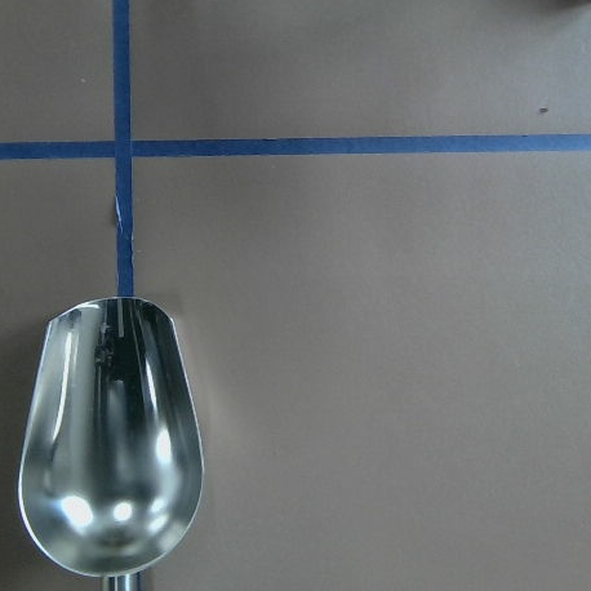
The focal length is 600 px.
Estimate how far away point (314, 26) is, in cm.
36.5
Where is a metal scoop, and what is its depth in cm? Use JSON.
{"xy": [112, 454], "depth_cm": 33.3}
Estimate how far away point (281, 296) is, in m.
0.363
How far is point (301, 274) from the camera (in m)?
0.363
